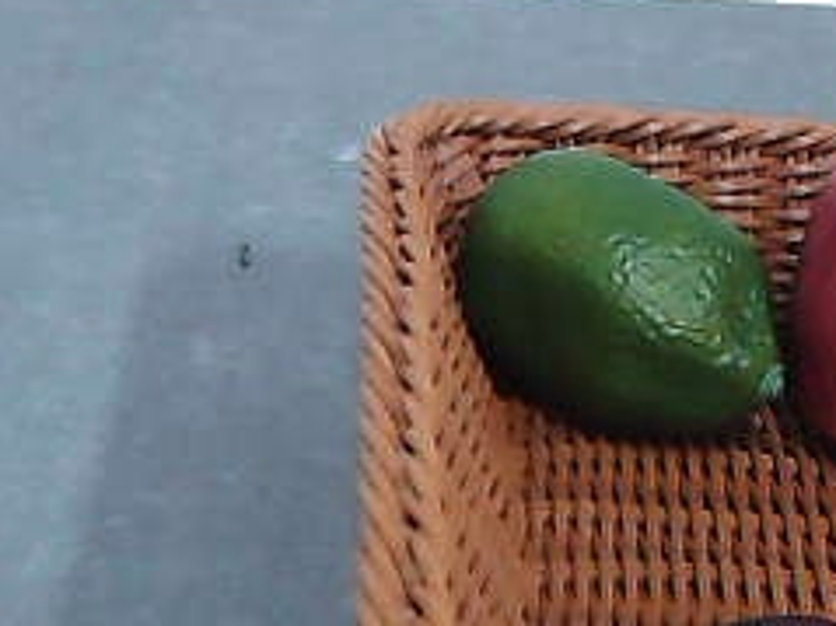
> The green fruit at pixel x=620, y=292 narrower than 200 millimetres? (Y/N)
Y
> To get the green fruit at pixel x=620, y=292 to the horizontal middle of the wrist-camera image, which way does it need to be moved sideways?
left
